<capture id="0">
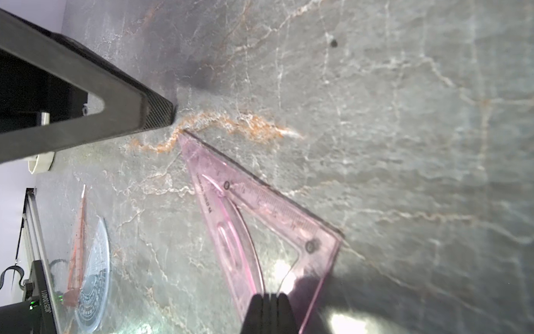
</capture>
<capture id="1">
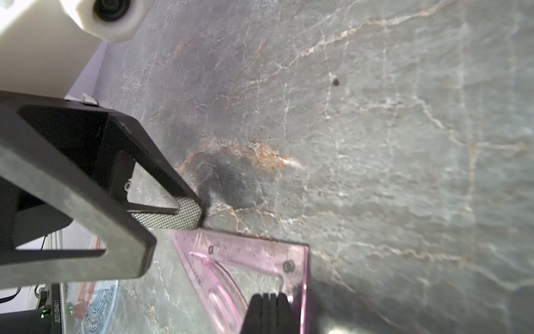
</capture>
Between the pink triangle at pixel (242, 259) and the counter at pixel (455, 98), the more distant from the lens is the pink triangle.
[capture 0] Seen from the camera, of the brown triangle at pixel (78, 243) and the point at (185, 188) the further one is the brown triangle at pixel (78, 243).
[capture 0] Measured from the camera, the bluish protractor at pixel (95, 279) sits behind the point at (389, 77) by 6.2 in.
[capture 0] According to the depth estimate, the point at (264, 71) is 4.8 in from the camera.
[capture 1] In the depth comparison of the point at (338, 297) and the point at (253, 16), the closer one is the point at (338, 297).
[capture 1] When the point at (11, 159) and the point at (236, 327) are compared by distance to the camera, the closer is the point at (11, 159).
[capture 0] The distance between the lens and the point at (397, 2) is 3.4 in.
